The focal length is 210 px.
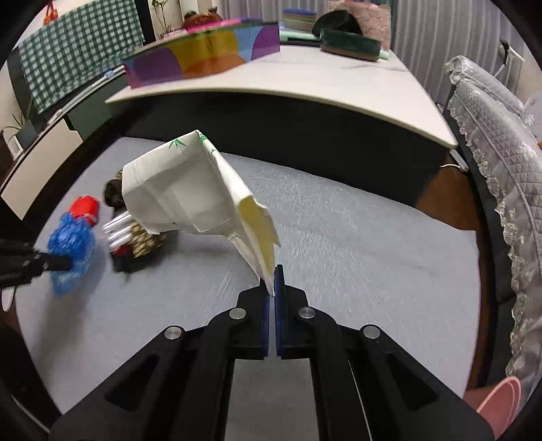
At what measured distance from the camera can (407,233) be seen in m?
0.189

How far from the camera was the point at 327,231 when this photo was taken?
0.648 ft

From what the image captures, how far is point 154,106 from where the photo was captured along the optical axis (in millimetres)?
251

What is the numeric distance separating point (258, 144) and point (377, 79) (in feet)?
0.676

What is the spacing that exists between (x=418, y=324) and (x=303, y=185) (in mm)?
191

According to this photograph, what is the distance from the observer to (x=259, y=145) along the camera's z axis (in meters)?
0.238

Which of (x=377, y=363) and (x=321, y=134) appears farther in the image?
(x=321, y=134)

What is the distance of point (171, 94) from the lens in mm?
222

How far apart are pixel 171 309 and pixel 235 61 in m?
0.331

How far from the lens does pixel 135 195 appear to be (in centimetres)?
12.5

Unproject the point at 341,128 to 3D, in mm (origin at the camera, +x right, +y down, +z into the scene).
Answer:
(68, -91, 180)

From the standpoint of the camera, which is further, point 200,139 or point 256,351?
point 200,139

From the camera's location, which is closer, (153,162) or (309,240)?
(153,162)

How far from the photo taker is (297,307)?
0.084m

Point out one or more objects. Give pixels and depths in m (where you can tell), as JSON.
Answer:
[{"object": "colourful box", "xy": [203, 54], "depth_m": 0.199}, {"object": "mat", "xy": [356, 254], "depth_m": 0.182}, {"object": "grey quilted sofa", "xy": [501, 153]}, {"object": "low white table", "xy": [305, 85], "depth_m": 0.187}, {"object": "blue bag", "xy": [71, 244]}, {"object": "white folded paper wrapper", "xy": [190, 190], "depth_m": 0.128}]

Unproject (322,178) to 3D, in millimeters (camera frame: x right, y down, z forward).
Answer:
(60, -51, 234)

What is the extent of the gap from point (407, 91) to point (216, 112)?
267mm

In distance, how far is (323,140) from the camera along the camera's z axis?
0.652ft
